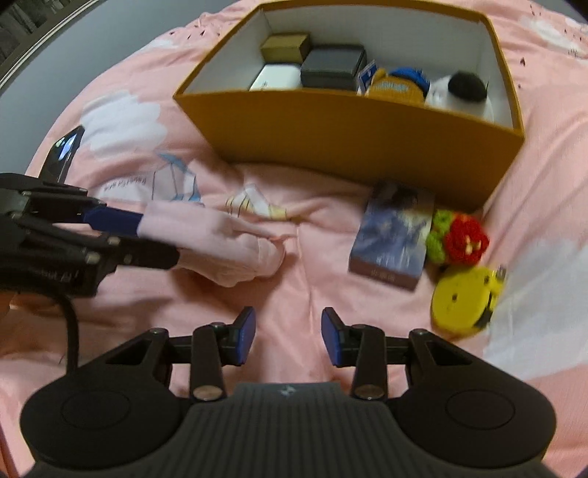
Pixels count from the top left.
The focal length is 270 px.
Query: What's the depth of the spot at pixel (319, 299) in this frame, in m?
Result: roughly 0.235 m
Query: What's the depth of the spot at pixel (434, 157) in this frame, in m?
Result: roughly 0.177 m
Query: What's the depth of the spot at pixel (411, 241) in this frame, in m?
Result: roughly 0.202 m
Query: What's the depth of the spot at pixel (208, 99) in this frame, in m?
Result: roughly 0.208 m
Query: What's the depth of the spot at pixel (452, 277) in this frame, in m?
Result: roughly 0.186 m
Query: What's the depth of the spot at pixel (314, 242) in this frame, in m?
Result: roughly 0.247 m
